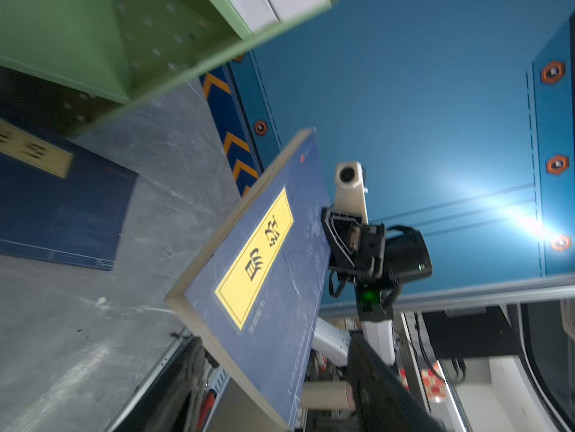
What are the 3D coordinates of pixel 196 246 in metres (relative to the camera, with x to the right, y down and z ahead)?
(-0.191, 0.058, 0.496)

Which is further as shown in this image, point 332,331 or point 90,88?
point 332,331

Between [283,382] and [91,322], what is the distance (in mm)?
263

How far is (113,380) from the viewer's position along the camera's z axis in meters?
0.299

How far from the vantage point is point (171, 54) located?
0.803ft

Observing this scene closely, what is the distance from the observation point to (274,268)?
0.174 metres

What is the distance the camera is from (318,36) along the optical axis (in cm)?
61.7

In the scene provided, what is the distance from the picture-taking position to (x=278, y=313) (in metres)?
0.177

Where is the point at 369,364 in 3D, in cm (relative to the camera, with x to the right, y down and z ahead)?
(2.6, 4.5, 8.0)

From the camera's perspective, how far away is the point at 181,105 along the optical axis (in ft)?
1.789

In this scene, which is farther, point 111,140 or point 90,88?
point 111,140

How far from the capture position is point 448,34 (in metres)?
0.565

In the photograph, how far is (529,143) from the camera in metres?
0.600

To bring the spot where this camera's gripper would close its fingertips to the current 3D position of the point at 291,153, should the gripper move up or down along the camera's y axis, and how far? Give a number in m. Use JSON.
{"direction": "up", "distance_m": 0.096}

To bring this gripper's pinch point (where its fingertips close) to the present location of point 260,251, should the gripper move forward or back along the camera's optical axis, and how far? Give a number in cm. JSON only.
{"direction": "forward", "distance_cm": 6.3}

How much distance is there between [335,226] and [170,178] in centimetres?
34.5

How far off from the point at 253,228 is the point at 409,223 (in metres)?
0.678

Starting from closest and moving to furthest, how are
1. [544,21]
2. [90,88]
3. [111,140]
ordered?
[90,88] < [111,140] < [544,21]

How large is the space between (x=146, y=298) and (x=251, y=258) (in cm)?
30.7

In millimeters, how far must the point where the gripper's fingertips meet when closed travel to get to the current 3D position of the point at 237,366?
60

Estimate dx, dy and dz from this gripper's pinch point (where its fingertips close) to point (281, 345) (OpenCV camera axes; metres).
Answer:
(0.000, 0.040, 0.086)

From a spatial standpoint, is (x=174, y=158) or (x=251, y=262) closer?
(x=251, y=262)

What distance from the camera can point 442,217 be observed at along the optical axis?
0.692 meters

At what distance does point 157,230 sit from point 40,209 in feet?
0.559

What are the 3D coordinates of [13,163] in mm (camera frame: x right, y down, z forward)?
(-280, -50, 234)

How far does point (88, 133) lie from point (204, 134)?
297 millimetres

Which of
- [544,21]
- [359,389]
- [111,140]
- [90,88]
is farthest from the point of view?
[544,21]
